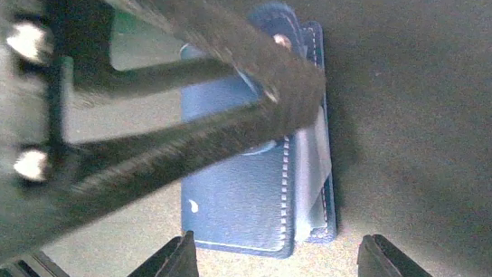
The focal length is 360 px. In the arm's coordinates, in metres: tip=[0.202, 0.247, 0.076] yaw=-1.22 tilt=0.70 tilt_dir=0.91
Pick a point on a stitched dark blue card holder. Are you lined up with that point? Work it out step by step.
Stitched dark blue card holder: pixel (240, 202)
Spot straight below the gripper: (338, 223)
Offset right in the picture ~ -0.026 m
Offset up in the picture ~ 0.012 m
Picture right, in the arm's axes = (cos(yaw), sin(yaw)) = (cos(-1.22), sin(-1.22)) = (0.344, -0.939)
Picture up, in the arm's axes = (-sin(yaw), cos(yaw)) = (0.939, 0.344)
Move = offset right * picture right + offset up * picture up = -0.026 * (0.344, -0.939) + 0.012 * (0.939, 0.344) = (0.002, 0.029) m
Target = tip + move = (0.202, 0.247) + (0.002, 0.029) = (0.204, 0.276) m
Distance to move = sqrt(0.002**2 + 0.029**2) = 0.029 m
Lined up (within 0.02 m)? 0.029 >= 0.02, so no
